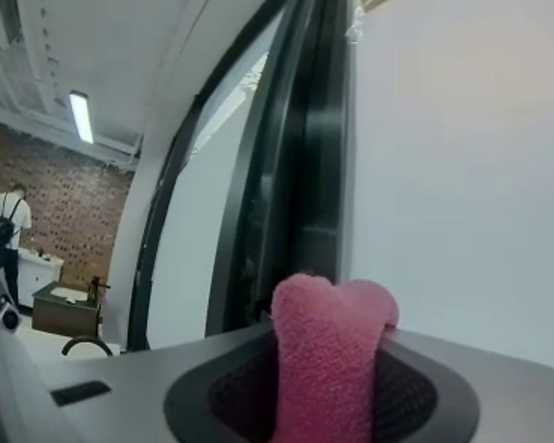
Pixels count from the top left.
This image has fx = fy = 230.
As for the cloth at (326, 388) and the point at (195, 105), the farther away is the point at (195, 105).
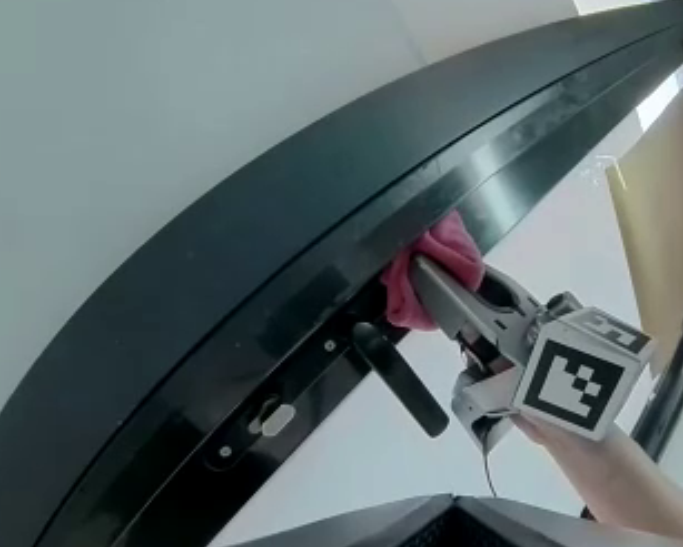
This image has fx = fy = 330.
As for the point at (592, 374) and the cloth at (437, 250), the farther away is the cloth at (437, 250).
